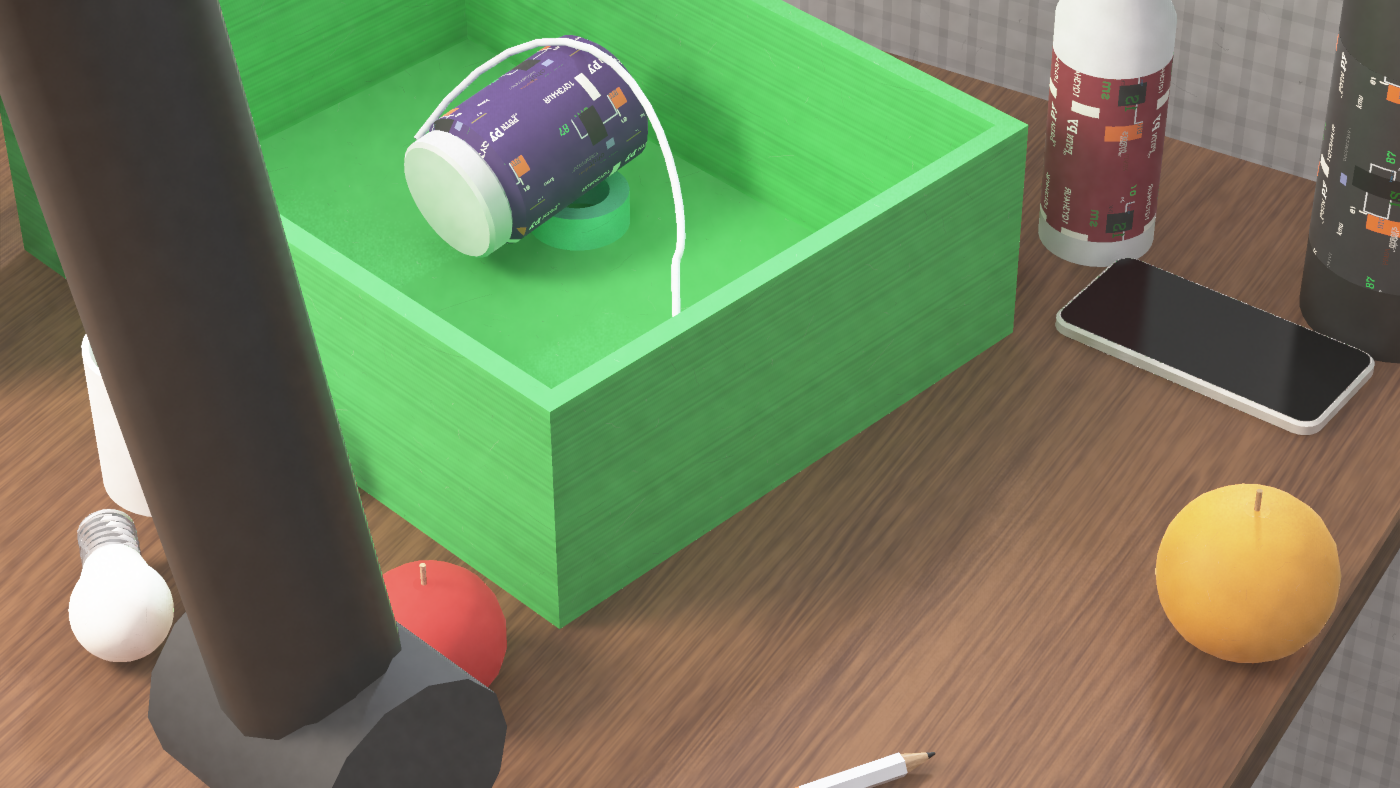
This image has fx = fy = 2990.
Could you estimate how far point (x=1196, y=421) is from the camera? Give it in meters. Leave out the unit.
=> 1.4
Depth to the phone located at (x=1216, y=345), please. Give it in meters. Leave out the unit.
=> 1.4
Answer this for the image: the bulb located at (x=117, y=592) closer to the camera than the jar located at (x=525, y=148)?
=> Yes.
Compare the depth of point (x=658, y=110) and point (x=774, y=415); which is closer to the camera?
=> point (x=774, y=415)
